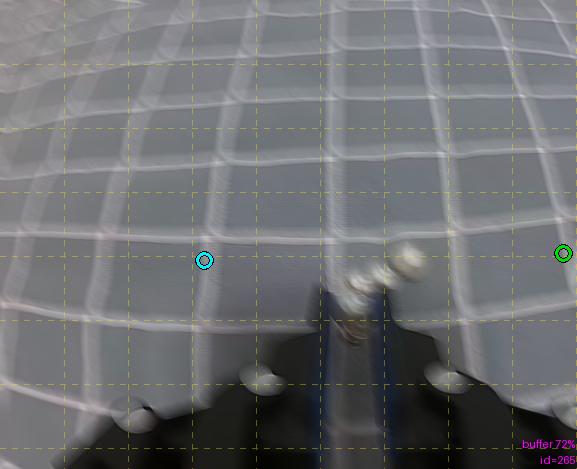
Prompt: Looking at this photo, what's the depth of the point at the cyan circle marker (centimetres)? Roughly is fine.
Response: 16

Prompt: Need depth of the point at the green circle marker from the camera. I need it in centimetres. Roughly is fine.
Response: 14

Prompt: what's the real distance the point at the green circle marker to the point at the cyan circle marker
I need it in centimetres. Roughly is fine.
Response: 15

